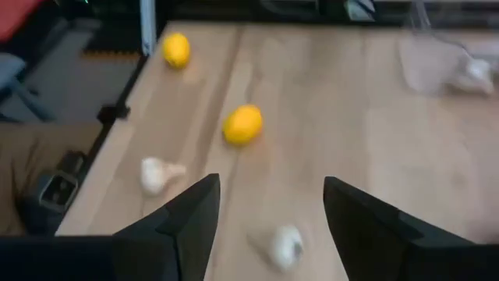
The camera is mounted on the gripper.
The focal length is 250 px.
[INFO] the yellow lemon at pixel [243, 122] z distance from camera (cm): 36.3
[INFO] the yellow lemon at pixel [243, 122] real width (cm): 6.6
